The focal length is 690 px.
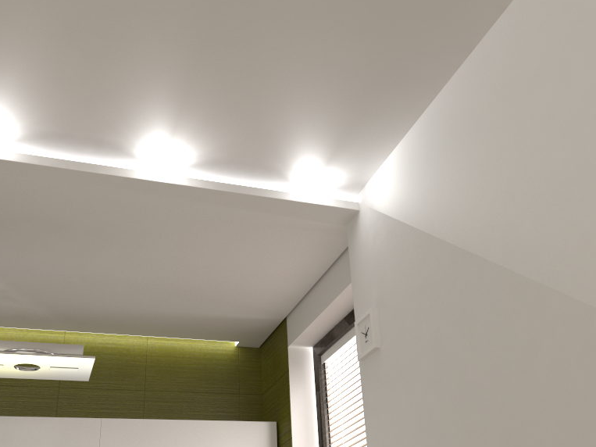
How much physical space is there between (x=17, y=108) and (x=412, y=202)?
1553 millimetres

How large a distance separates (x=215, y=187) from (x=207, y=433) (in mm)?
1813

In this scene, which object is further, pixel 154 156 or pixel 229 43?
pixel 154 156

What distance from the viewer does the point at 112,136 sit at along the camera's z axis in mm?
2830

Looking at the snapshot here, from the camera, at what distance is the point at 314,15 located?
7.57ft

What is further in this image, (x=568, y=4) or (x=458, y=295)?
(x=458, y=295)

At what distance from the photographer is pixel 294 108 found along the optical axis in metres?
2.73

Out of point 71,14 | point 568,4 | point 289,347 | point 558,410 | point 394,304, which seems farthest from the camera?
point 289,347

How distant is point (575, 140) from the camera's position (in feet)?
6.25

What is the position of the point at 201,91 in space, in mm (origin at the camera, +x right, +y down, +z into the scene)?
(-360, -490, 2616)

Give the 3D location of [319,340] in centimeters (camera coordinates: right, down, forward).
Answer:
(14, 73, 429)

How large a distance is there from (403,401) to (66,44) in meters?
1.77

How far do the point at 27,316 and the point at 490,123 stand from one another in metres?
3.07

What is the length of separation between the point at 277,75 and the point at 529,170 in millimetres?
987

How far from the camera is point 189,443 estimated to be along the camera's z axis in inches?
162

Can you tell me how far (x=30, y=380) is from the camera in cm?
430

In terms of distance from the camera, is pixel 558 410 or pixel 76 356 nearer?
pixel 558 410

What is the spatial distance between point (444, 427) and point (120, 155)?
1.70 m

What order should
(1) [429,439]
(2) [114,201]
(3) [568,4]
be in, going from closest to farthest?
1. (3) [568,4]
2. (1) [429,439]
3. (2) [114,201]

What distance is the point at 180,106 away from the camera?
269cm

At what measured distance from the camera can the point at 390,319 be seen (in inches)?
111

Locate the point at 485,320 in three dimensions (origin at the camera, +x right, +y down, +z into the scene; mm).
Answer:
(604, 311, 2199)

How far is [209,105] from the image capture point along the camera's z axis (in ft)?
8.81
